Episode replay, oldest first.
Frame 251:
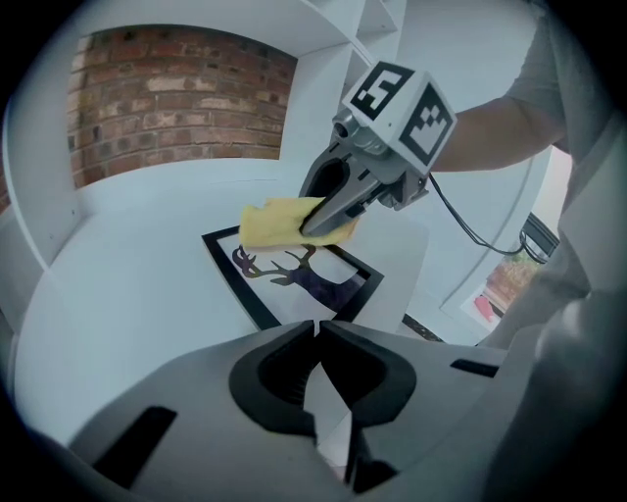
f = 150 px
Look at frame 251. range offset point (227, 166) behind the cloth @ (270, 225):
26.1 centimeters
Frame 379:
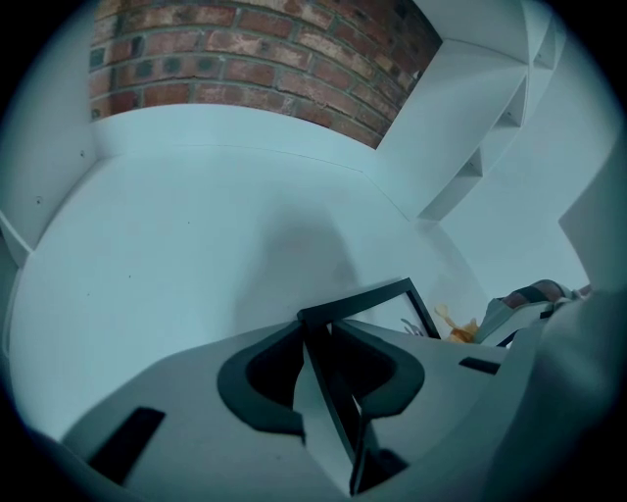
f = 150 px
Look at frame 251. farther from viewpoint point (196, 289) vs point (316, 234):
point (316, 234)
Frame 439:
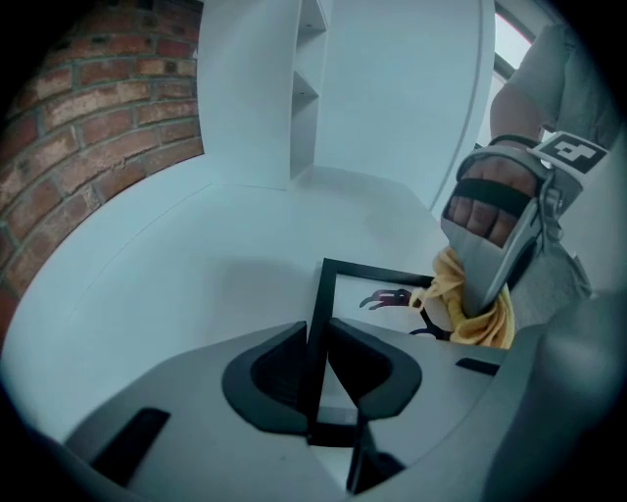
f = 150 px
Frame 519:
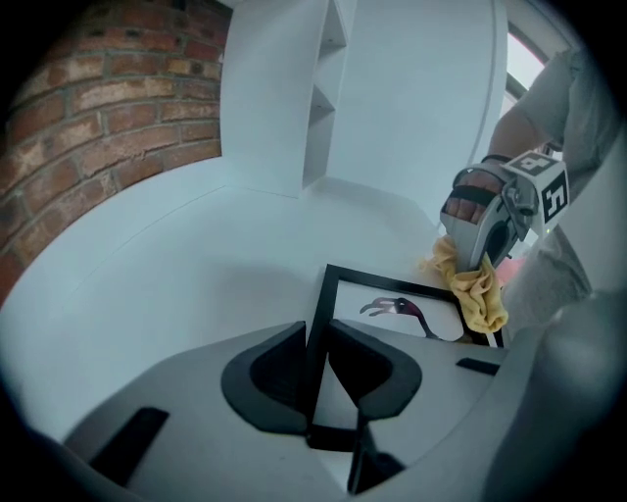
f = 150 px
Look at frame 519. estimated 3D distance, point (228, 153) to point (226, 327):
39.7 centimeters
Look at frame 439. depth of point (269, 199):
26.9 centimeters
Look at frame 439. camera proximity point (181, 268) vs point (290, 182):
point (181, 268)
